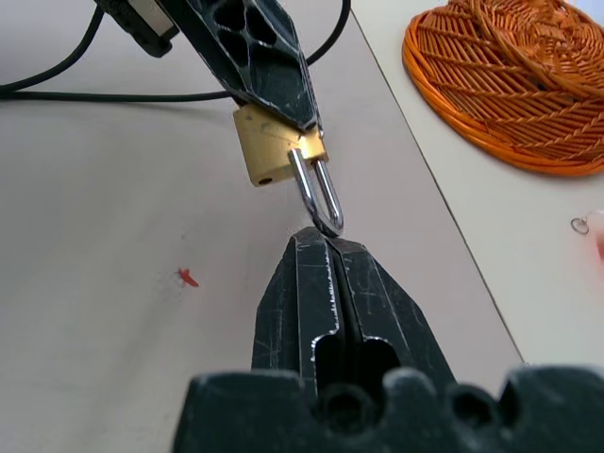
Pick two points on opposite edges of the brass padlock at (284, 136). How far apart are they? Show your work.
Physical size: about 2.1 cm
Edge pixels: (241, 149), (317, 128)
Size in the image = sqrt((317 - 241)^2 + (149 - 128)^2) = 79 px
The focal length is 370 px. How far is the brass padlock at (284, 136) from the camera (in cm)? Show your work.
Depth = focal length * physical size / size in the image = 370 * 2.1 / 79 = 9.8 cm
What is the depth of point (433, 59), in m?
0.390
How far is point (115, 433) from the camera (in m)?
0.171
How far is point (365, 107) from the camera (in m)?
0.362
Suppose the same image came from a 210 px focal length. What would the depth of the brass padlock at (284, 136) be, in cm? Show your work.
Depth = focal length * physical size / size in the image = 210 * 2.1 / 79 = 5.6 cm
